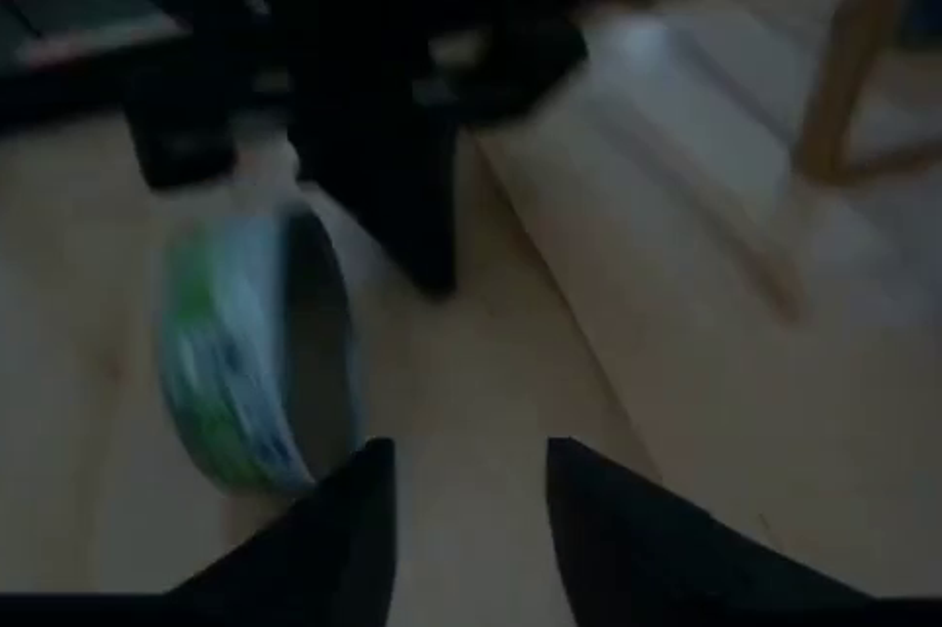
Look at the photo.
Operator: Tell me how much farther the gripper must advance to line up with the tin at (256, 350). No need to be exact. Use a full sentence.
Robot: To be level with the tin at (256, 350), the gripper must still advance 5 centimeters.
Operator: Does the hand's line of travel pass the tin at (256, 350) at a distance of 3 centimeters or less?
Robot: no
